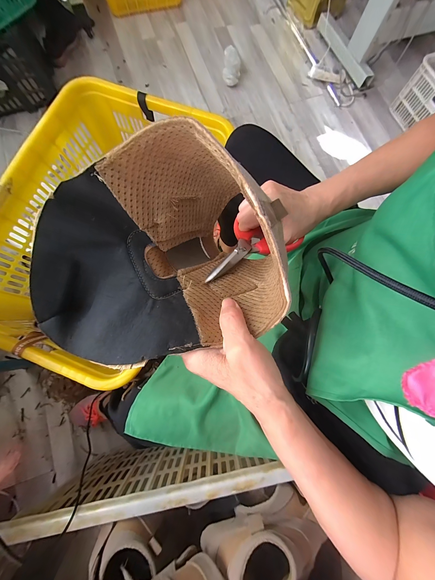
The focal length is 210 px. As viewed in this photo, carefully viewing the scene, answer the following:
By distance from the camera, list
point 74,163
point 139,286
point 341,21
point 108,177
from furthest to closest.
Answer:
point 341,21 > point 74,163 > point 139,286 > point 108,177

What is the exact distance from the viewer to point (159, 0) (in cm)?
131.4

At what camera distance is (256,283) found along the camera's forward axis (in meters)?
0.23

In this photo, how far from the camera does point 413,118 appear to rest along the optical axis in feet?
3.39

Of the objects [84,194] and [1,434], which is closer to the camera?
[84,194]

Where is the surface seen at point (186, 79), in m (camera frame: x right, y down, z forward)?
(-0.173, -1.169, 1.193)

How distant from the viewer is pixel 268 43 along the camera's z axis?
48.92 inches

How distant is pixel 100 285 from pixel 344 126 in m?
1.45

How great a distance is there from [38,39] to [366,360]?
2.04 meters

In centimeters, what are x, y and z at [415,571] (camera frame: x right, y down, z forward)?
(16.2, 23.1, 17.6)

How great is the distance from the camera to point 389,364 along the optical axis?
6.33 inches

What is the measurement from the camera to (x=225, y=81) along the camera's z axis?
113.4 centimetres

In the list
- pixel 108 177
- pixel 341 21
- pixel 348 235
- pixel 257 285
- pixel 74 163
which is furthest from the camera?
pixel 341 21

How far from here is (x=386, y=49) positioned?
1055mm

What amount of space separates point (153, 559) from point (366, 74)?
74.63 inches

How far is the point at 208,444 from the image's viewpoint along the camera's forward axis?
14.06 inches

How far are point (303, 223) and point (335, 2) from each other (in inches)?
77.34

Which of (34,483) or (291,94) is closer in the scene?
(34,483)

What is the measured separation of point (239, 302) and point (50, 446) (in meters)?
1.02

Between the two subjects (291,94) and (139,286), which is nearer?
(139,286)

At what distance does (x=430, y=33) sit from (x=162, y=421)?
1.99 metres

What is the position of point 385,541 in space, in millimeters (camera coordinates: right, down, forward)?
(142, 214, 182)

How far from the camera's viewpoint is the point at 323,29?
1.17 meters
